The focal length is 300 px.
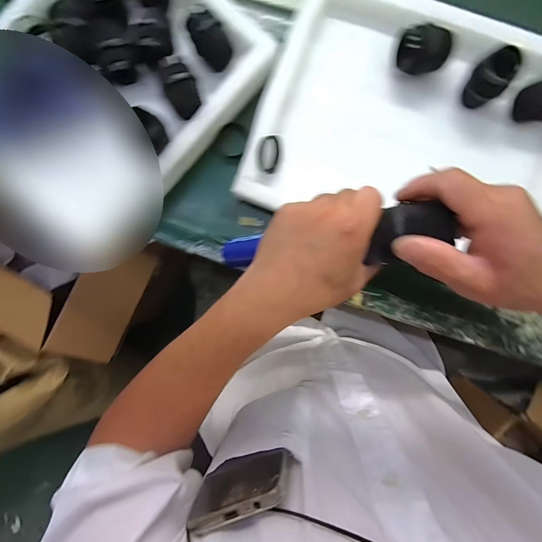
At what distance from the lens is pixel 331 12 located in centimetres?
36.9

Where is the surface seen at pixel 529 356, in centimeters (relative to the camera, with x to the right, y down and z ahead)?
(32.3, 10.7, 37.6)

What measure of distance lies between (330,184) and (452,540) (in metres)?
0.354

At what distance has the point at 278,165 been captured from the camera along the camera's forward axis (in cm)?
37.8

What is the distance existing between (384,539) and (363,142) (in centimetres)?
39.7

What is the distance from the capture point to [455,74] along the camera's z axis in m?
0.359

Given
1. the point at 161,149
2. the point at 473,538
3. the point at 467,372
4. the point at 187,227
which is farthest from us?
the point at 467,372

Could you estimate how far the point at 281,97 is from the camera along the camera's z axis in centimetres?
37.2

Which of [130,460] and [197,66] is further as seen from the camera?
[197,66]

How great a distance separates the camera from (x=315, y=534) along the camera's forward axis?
19.0 cm

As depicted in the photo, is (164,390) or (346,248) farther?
(164,390)

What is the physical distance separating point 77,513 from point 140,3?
53.4cm

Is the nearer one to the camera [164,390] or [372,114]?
[164,390]

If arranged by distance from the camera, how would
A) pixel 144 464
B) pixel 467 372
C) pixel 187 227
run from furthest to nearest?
pixel 467 372 > pixel 187 227 > pixel 144 464

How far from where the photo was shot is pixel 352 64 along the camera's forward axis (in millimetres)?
381

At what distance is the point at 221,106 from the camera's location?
377mm

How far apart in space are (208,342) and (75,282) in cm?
49.8

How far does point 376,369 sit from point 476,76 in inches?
13.68

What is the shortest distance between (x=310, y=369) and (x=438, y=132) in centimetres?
33.8

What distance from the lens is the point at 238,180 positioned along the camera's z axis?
1.181ft

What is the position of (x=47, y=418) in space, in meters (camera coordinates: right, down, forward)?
(-0.550, 0.364, 0.741)

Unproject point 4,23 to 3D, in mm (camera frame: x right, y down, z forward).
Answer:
(-333, -309, 375)

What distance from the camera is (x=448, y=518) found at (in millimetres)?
186
